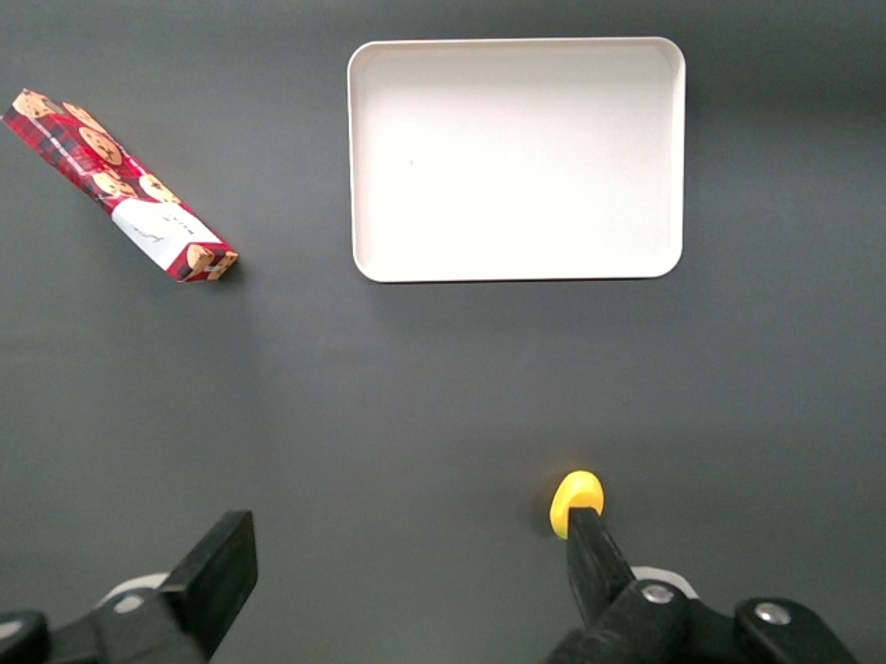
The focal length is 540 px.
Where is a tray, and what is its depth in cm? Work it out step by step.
Location: (517, 264)
Edge pixels: (349, 162), (682, 157)
Span in pixels = √((682 − 349)² + (162 − 157)²) = 333 px
Physical span ≈ 36.6 cm
Depth = focal length × physical span ÷ span in pixels = 540 × 36.6 ÷ 333 = 59.4 cm
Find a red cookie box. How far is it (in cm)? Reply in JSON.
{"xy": [118, 187], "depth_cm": 52.7}
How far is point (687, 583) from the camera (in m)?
0.64
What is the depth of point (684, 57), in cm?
57.5
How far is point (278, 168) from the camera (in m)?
0.59
